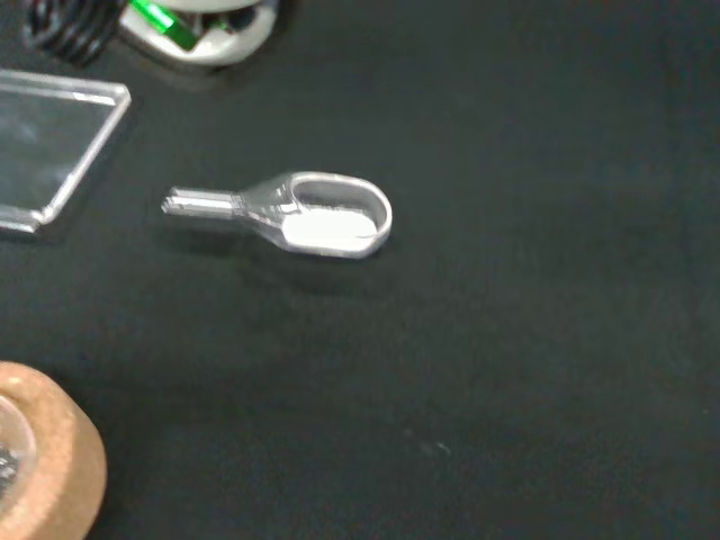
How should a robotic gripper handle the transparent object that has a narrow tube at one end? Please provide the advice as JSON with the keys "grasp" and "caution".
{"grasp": "Close the gripper gently across the narrow tubular end and lift slowly.", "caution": "Apply only light force, as the object may be fragile, and keep the open part facing upwards in case it holds any contents."}
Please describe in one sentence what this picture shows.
The picture shows a clear, scoop-like vessel with a narrow tubular end lying on a dark surface, with parts of a clear flat item, a light-coloured device beside a coiled black cable, and a tan rounded object visible at the edges.
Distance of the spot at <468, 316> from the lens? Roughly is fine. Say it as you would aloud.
Two hundred eighty-nine millimetres
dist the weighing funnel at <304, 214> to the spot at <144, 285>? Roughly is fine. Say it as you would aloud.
Seventy-seven millimetres
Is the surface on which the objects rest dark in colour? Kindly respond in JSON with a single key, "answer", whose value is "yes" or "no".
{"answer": "yes"}
